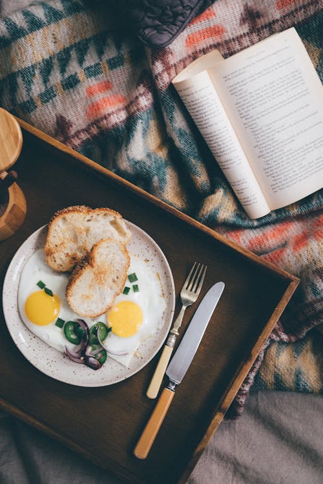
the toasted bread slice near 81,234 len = 10.4 cm
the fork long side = 17.8 cm
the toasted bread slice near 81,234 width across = 6.1 cm
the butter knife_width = 2.2 cm
